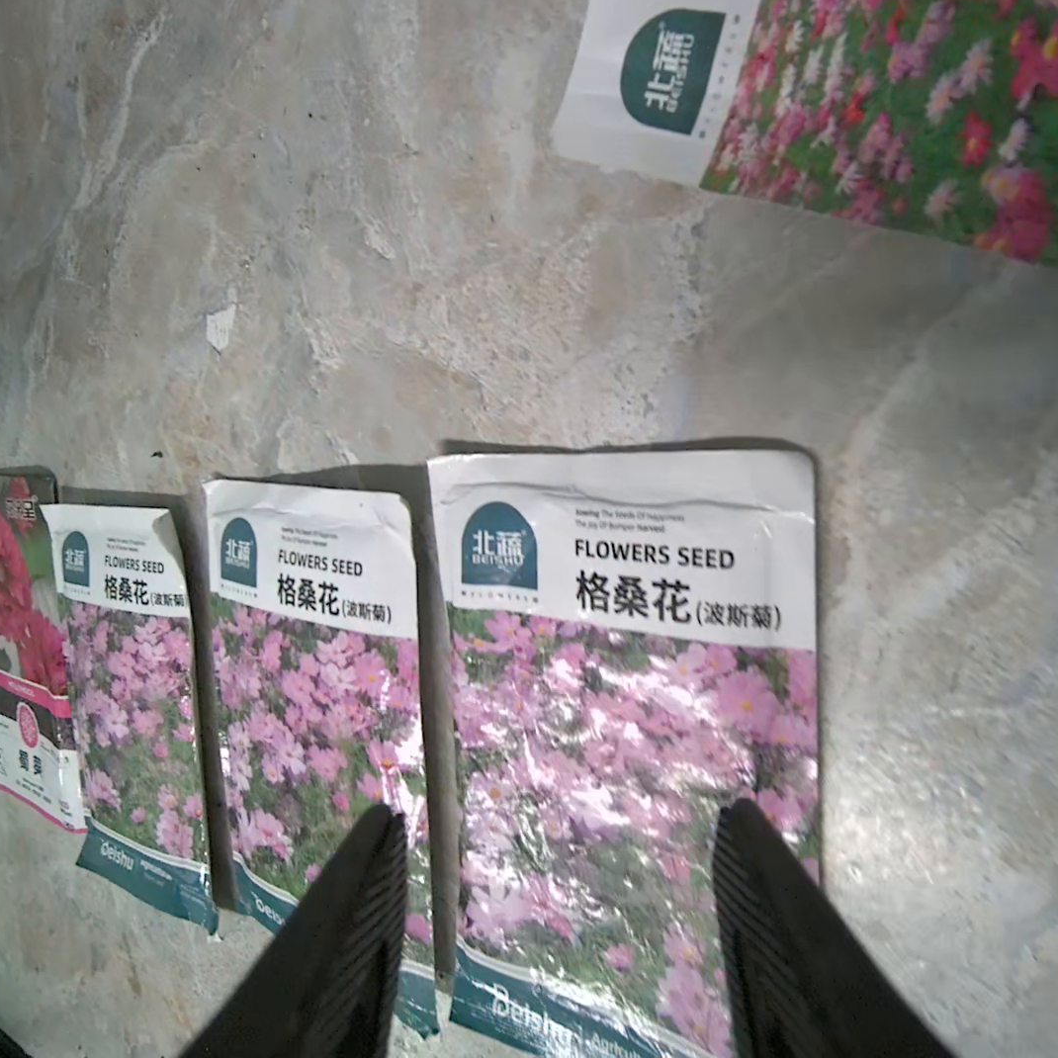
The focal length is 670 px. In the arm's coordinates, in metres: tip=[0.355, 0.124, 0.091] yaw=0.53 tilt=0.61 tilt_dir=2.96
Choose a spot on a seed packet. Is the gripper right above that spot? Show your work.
Seed packet: pixel (630, 590)
Where the gripper would land: (710, 644)
Offset right in the image ≈ -0.022 m
Offset up in the image ≈ 0.010 m
Image right, in the arm's axes = (cos(yaw), sin(yaw)) = (cos(0.53), sin(0.53)) = (0.863, 0.506)
Image up, in the arm's axes = (-sin(yaw), cos(yaw)) = (-0.506, 0.863)
Move = offset right × image right + offset up × image up = -0.022 × (0.863, 0.506) + 0.010 × (-0.506, 0.863) = (-0.024, -0.003) m
Target = tip + move = (0.355, 0.124) + (-0.024, -0.003) = (0.331, 0.121) m
Length of the move = √((-0.024)² + (-0.003)²) = 0.024 m
Lined up (within 0.02 m)? 0.024 ≥ 0.02, so no
